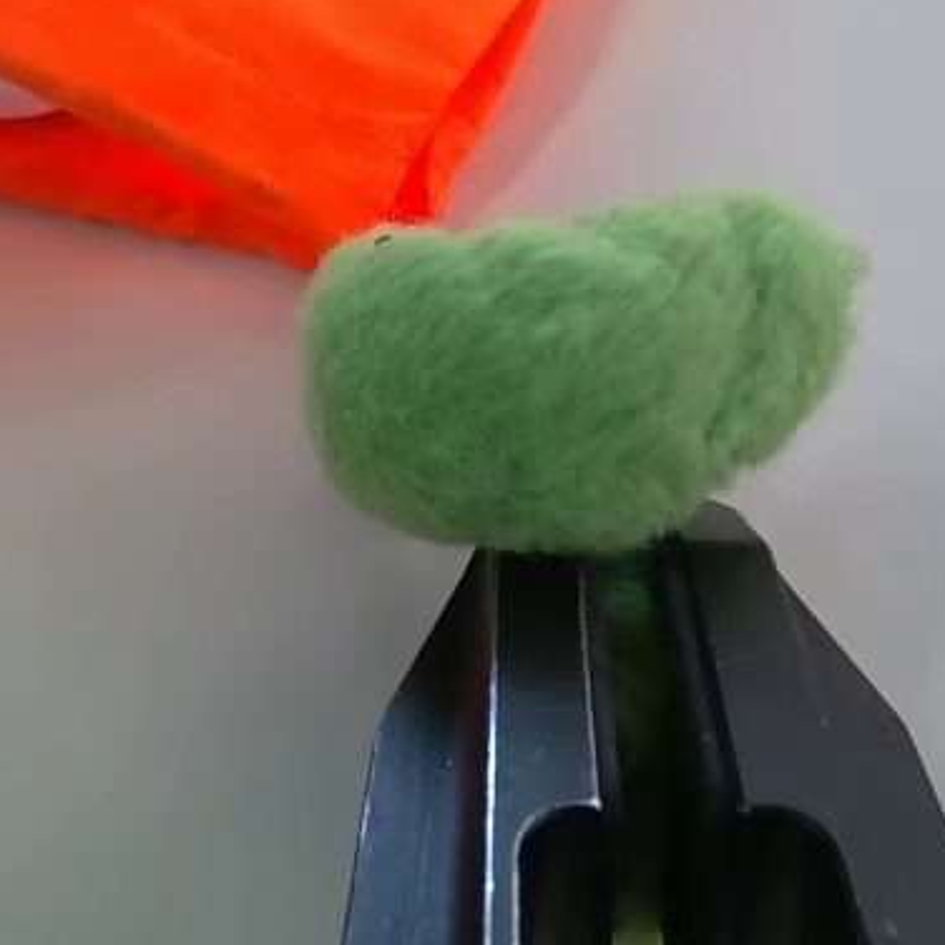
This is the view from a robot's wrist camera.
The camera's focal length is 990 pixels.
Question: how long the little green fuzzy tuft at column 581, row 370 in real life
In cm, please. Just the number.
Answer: 4.2

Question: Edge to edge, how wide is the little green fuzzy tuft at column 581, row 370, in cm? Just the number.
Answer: 2.4

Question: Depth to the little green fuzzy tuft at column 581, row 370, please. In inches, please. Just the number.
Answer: 2.6

